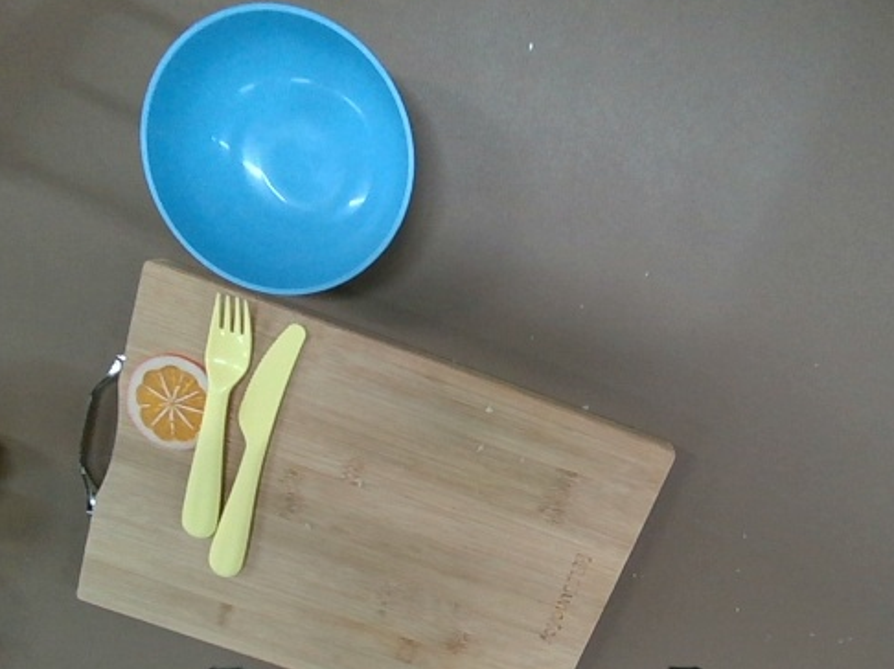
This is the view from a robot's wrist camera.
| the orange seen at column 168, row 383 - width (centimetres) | 5 |
